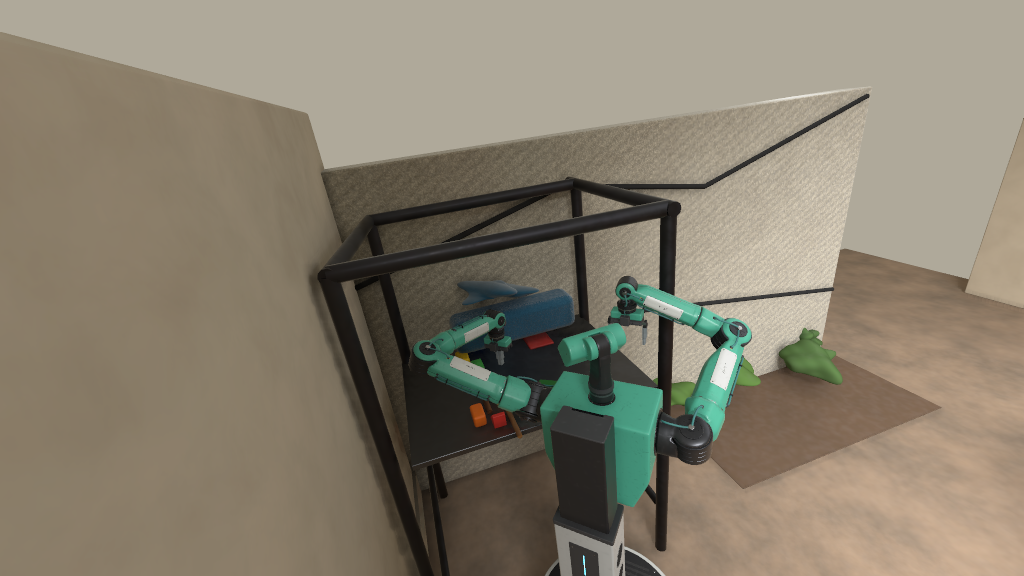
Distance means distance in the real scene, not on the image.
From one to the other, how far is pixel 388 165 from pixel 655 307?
1.30 metres

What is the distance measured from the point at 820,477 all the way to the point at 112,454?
297.1 centimetres

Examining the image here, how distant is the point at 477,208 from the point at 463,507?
173.2 cm

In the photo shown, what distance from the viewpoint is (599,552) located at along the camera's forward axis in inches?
45.16

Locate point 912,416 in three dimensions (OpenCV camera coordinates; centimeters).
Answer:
(252.9, 81.1, 256.2)

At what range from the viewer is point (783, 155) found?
2.45 meters

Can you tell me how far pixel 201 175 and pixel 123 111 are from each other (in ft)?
0.55

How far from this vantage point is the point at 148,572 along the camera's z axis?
362 millimetres

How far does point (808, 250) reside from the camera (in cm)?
279.2

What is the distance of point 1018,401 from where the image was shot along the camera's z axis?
8.458 ft

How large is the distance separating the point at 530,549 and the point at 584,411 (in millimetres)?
1429

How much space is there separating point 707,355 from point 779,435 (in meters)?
0.63

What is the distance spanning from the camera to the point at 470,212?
6.614ft

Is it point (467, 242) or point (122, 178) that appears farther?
point (467, 242)

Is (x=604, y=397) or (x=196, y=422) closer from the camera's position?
(x=196, y=422)

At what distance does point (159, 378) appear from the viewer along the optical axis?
0.44m

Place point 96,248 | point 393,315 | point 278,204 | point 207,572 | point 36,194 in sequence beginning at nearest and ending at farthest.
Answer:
1. point 36,194
2. point 96,248
3. point 207,572
4. point 278,204
5. point 393,315

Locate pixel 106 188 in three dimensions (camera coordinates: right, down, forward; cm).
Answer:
(-42.5, -10.4, 42.6)

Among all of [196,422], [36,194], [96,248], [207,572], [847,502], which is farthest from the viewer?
[847,502]

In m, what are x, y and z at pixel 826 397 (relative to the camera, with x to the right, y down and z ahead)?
(2.174, 0.757, 2.804)

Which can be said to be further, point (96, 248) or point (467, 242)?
point (467, 242)

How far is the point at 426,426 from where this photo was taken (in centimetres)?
163.0

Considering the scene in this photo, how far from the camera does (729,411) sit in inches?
110.26
